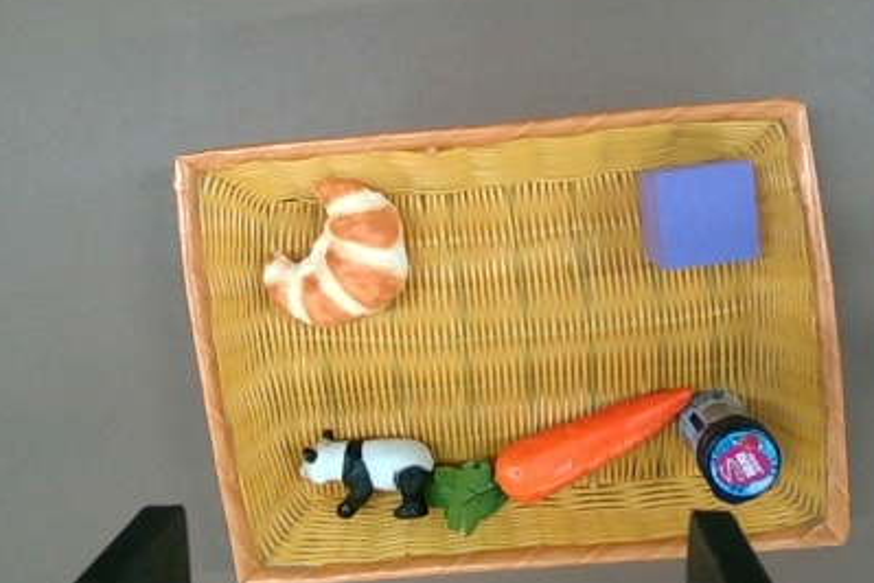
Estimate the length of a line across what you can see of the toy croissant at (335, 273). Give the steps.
Real size ≈ 9.7 cm
Edges: (303, 324), (384, 199)
Size in pixels = √((384 - 303)² + (324 - 199)²) = 149 px
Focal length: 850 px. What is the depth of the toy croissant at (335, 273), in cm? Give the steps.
Distance from the camera = focal length · real size / size in pixels = 850 · 9.7 / 149 = 55.3 cm
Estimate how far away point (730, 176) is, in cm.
51.8
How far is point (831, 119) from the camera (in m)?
0.583
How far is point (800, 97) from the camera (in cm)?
58.2
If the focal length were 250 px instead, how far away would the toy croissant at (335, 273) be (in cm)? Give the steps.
Distance from the camera = focal length · real size / size in pixels = 250 · 9.7 / 149 = 16.3 cm
